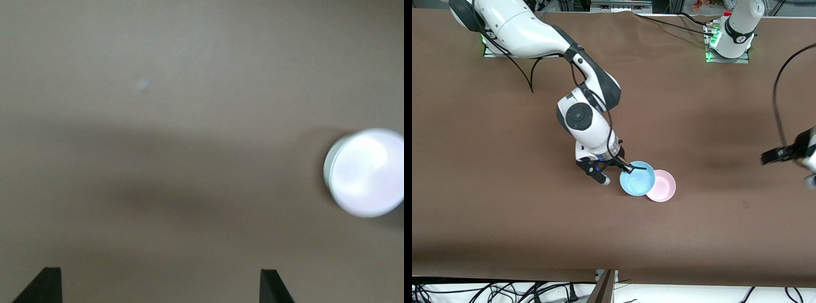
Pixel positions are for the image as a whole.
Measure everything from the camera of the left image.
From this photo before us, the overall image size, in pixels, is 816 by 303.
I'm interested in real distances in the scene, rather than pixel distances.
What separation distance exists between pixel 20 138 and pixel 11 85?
0.243 feet

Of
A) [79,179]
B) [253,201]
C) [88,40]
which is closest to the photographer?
[88,40]

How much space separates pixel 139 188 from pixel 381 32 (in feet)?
1.342

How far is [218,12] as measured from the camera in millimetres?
454

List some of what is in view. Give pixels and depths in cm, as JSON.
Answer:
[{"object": "pink bowl", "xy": [370, 173], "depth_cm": 51.1}]

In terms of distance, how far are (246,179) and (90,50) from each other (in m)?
0.287

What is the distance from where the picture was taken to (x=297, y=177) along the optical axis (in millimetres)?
516

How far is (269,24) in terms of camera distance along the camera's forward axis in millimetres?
466

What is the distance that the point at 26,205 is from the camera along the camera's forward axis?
47.7 centimetres

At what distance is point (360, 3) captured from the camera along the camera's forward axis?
1.549 feet

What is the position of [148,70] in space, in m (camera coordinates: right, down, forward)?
(-0.075, -0.113, 0.461)

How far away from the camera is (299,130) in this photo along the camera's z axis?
50.4 centimetres

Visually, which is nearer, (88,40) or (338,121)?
(88,40)

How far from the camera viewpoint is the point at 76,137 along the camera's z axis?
0.468 meters

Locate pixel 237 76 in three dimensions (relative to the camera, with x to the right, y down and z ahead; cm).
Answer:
(4.9, -10.5, 47.6)

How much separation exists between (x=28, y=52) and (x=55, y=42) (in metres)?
0.040

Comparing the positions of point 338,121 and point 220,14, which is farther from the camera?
point 338,121

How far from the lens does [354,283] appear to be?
55.7 centimetres
